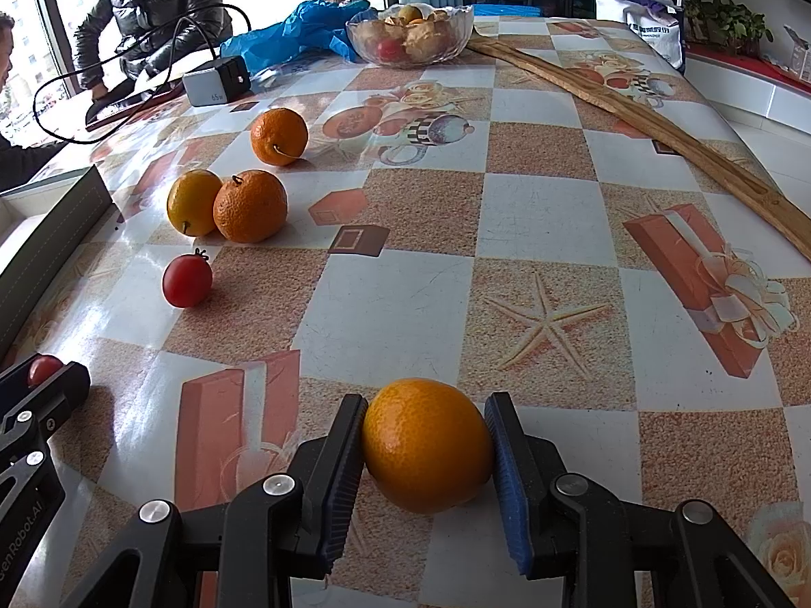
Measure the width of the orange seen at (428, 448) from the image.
0.031 m
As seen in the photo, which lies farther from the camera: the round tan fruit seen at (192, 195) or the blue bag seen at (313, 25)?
the blue bag
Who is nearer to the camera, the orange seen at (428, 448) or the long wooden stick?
the orange
